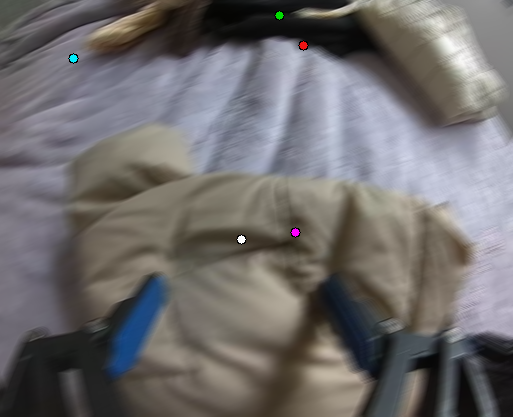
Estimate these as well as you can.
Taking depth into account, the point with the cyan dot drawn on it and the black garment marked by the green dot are 47.6 cm apart.
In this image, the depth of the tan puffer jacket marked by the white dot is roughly 12.6 cm.
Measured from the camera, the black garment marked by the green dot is 29.0 cm away.
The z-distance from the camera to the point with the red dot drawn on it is 31.3 cm.
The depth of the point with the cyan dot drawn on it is 36.0 cm.
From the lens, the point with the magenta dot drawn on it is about 12.8 cm away.
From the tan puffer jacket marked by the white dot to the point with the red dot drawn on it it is 34.2 cm.
